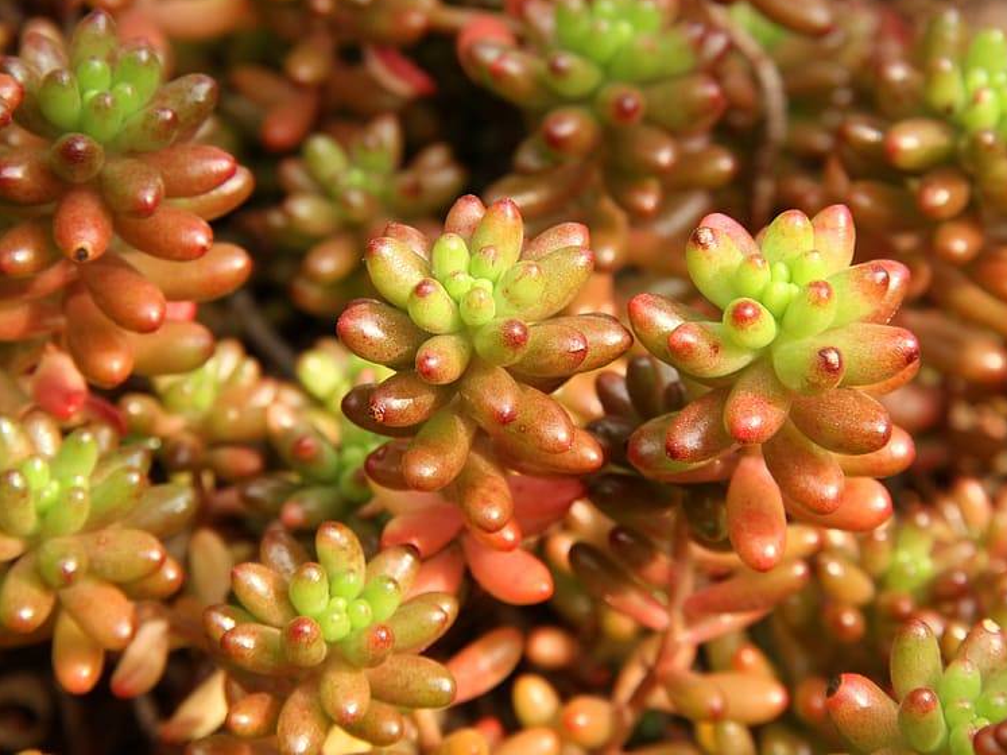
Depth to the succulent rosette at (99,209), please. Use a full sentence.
The succulent rosette at (99,209) is at a depth of 26.1 cm.
